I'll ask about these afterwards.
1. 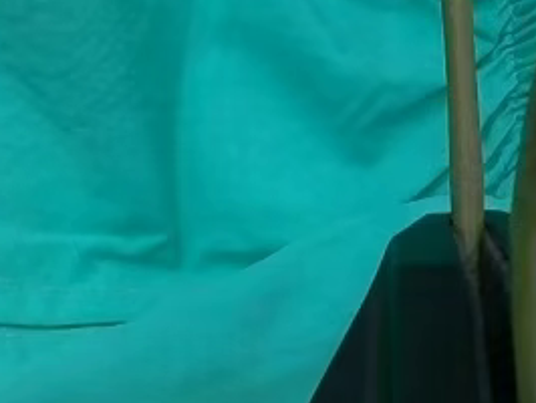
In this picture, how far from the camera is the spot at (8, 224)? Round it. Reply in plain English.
About 14 cm.
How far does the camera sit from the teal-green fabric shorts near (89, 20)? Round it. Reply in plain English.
15 cm or so.
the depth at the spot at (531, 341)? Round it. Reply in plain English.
Its depth is about 6 cm.
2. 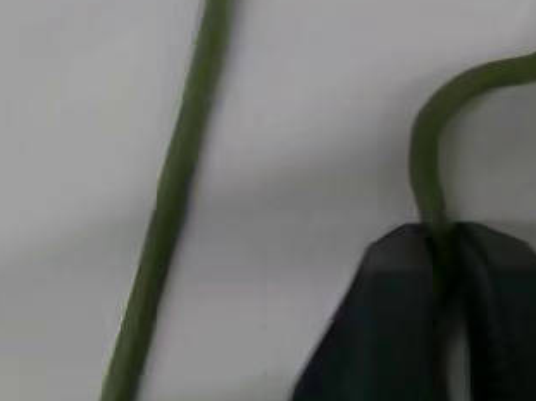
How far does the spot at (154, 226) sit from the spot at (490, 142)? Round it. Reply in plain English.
Approximately 5 cm.
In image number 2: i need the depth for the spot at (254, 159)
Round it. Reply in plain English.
Roughly 10 cm.
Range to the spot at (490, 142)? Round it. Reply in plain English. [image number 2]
Somewhere near 10 cm.
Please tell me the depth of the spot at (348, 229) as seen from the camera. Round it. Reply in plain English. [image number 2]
The spot at (348, 229) sits about 10 cm away.
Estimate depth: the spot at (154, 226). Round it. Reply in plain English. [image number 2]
It's about 11 cm away.
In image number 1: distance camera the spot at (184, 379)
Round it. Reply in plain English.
That's 12 cm.
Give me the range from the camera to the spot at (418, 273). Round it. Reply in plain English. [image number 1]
Depth: 7 cm.
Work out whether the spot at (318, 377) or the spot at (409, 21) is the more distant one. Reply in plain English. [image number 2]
The spot at (409, 21), I'd say.
